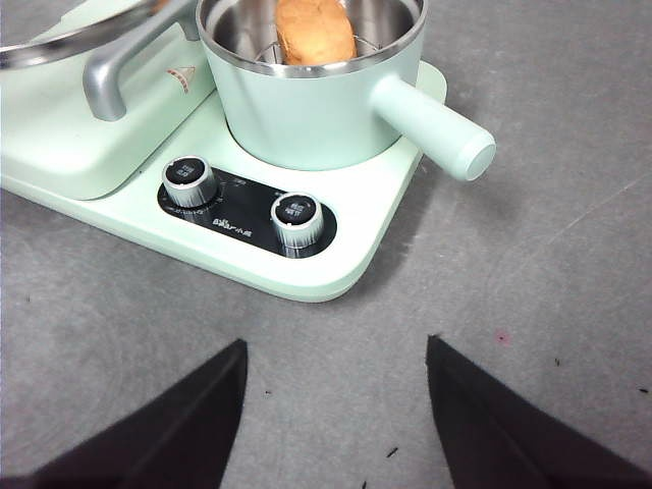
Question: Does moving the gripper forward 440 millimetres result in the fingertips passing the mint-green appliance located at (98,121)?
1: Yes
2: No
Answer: 1

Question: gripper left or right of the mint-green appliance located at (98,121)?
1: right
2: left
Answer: 1

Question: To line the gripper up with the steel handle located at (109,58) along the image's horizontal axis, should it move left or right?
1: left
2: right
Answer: 1

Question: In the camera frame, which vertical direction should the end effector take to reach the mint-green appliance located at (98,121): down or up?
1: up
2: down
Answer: 1

